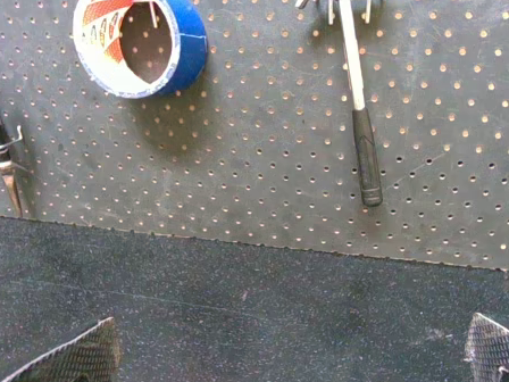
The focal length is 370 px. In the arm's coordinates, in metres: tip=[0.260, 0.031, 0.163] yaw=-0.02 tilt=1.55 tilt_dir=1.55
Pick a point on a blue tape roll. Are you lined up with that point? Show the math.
Blue tape roll: pixel (141, 42)
Where the gripper would land, going straight down: below the picture
Error right in the picture ≈ -0.140 m
Error up in the picture ≈ 0.285 m
Picture right, in the arm's axes = (cos(yaw), sin(yaw)) = (cos(-0.02), sin(-0.02)) = (1.000, -0.020)
Picture up, in the arm's axes = (-sin(yaw), cos(yaw)) = (0.020, 1.000)
Move = error right × picture right + error up × picture up = -0.140 × (1.000, -0.020) + 0.285 × (0.020, 1.000) = (-0.134, 0.288) m
Target = tip + move = (0.260, 0.031) + (-0.134, 0.288) = (0.126, 0.319) m
Distance to move = √((-0.134)² + 0.288²) = 0.318 m
Lined up (within 0.02 m)? 0.318 ≥ 0.02, so no
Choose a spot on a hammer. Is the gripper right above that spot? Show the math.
Hammer: pixel (366, 152)
Where the gripper would land, going straight down: below the picture
Error right in the picture ≈ 0.059 m
Error up in the picture ≈ 0.239 m
Picture right, in the arm's axes = (cos(yaw), sin(yaw)) = (cos(-0.02), sin(-0.02)) = (1.000, -0.020)
Picture up, in the arm's axes = (-sin(yaw), cos(yaw)) = (0.020, 1.000)
Move = error right × picture right + error up × picture up = 0.059 × (1.000, -0.020) + 0.239 × (0.020, 1.000) = (0.064, 0.238) m
Target = tip + move = (0.260, 0.031) + (0.064, 0.238) = (0.324, 0.269) m
Distance to move = √(0.064² + 0.238²) = 0.246 m
Lined up (within 0.02 m)? 0.246 ≥ 0.02, so no
